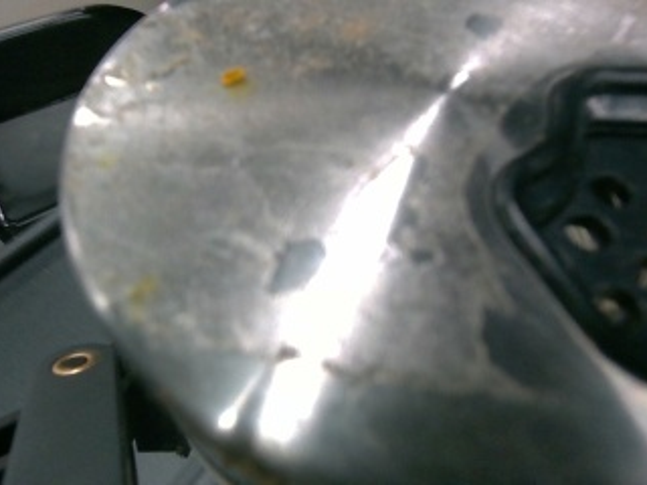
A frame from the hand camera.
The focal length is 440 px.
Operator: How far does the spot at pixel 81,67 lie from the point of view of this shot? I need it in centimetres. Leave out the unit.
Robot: 85.9
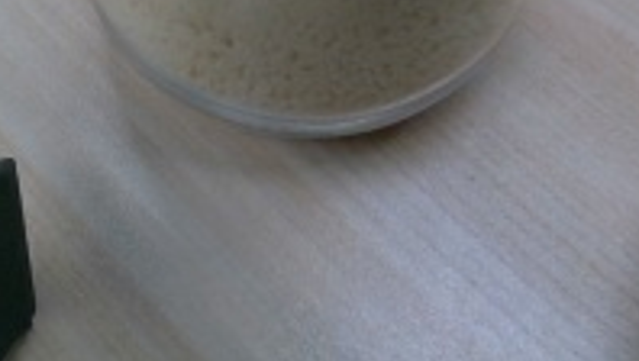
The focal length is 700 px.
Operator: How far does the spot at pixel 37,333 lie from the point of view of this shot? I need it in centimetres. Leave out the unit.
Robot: 11.2
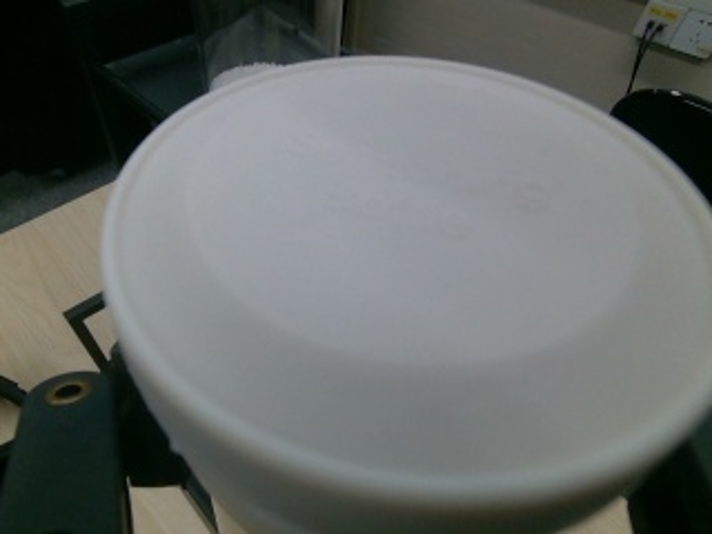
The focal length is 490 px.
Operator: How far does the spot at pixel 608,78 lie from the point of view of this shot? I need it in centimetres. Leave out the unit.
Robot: 143.4
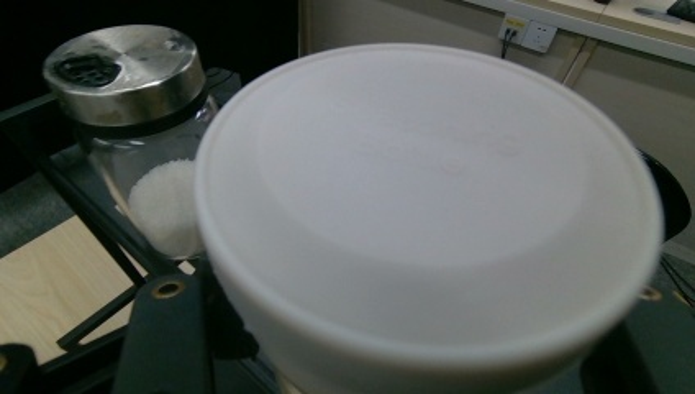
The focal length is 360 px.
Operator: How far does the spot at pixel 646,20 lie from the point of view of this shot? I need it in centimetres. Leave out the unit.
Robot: 111.9
